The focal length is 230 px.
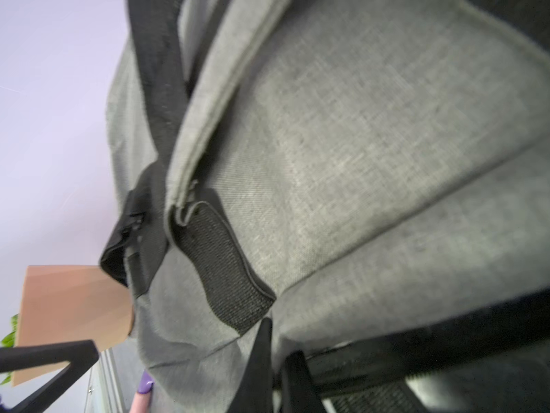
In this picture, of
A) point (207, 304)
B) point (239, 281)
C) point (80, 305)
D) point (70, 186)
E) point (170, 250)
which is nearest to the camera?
point (239, 281)

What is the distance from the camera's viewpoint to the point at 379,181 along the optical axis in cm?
6.1

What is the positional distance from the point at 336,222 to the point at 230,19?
0.07 meters

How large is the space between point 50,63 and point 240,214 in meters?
0.48

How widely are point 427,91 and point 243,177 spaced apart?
0.07 metres

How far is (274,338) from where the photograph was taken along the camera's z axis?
8.2 cm

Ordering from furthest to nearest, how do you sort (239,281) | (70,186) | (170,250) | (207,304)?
(70,186), (170,250), (207,304), (239,281)

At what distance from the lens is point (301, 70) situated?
0.219 feet

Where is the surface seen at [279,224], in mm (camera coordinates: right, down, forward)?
(2, 6, 86)

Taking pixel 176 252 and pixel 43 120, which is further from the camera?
pixel 43 120

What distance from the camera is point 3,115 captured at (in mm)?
362

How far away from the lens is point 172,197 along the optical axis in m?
0.12

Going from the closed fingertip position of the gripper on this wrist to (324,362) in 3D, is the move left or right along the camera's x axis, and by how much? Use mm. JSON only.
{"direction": "right", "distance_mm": 18}

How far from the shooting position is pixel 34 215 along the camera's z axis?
0.43m

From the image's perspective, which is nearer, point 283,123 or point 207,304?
point 283,123

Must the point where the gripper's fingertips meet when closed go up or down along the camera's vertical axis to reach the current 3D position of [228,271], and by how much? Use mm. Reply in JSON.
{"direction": "up", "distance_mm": 22}

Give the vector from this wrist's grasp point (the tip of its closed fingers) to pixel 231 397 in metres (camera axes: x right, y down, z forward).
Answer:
(-0.021, 0.042, 0.024)

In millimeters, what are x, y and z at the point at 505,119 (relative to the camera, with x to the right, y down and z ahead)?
(48, -17, 49)

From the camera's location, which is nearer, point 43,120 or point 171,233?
point 171,233

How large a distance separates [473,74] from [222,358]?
146 mm

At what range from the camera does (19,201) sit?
0.41m

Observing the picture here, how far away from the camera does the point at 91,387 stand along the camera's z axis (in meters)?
0.51

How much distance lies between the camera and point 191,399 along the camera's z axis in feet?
0.44

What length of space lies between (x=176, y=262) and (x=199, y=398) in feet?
0.24

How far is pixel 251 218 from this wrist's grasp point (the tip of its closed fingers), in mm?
46

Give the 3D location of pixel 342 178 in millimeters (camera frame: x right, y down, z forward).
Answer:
(19, -7, 65)

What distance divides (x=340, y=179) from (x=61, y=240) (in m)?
0.61
